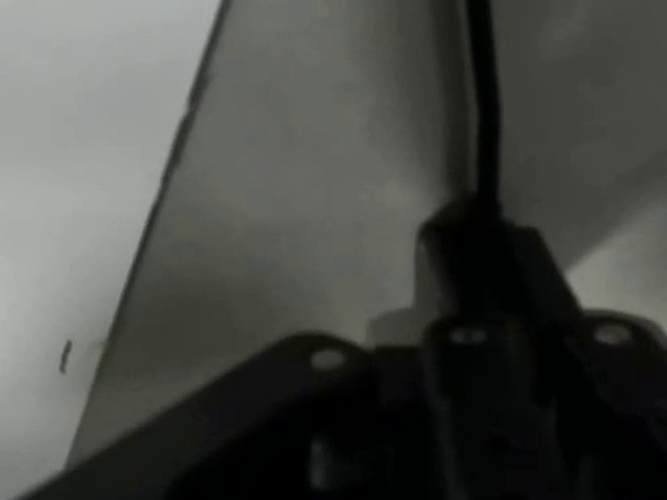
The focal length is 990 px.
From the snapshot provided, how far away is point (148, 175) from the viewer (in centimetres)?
14.8

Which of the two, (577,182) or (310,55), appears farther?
(577,182)

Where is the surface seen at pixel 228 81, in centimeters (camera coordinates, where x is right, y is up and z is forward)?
(-1.5, 2.5, 14.3)

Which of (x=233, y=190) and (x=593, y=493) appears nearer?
(x=593, y=493)

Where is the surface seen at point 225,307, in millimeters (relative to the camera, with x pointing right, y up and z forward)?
(-18, -10, 169)

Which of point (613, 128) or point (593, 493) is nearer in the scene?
point (593, 493)

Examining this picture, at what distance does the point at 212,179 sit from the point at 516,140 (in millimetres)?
49

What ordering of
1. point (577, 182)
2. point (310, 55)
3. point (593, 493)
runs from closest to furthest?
point (593, 493) → point (310, 55) → point (577, 182)

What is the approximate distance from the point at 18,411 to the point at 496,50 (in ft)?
0.34

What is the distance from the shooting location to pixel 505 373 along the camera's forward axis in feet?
0.39

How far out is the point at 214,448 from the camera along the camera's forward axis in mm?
104

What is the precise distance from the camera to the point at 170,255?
16.0cm

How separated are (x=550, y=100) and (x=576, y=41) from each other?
10 mm

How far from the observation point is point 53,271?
0.16 meters

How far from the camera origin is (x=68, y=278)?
6.22 inches

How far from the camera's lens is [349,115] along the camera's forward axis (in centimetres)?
15.1

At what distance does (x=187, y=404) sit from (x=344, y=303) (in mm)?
65

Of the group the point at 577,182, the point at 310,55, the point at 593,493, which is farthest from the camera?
the point at 577,182

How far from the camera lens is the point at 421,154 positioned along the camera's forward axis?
6.19 inches

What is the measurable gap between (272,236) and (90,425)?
51mm

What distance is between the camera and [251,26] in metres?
0.14

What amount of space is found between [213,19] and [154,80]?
0.041 feet

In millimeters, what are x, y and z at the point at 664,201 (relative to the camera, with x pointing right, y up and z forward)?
(57, 9, 173)
